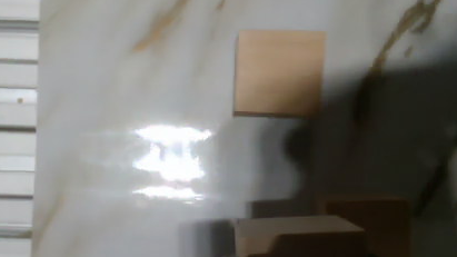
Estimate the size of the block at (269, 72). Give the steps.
Actual size: about 4.9 cm
Endpoints: (236, 71), (322, 75)
Size in the image = sqrt((322 - 236)^2 + (75 - 71)^2) = 86 px
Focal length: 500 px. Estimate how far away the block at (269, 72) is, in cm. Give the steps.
Distance from the camera = focal length * actual size / size in the image = 500 * 4.9 / 86 = 28.5 cm
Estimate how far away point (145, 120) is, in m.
0.338
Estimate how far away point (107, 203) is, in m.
0.339
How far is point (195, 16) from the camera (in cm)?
33.6
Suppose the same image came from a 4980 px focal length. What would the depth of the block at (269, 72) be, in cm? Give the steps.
Distance from the camera = focal length * actual size / size in the image = 4980 * 4.9 / 86 = 283.7 cm
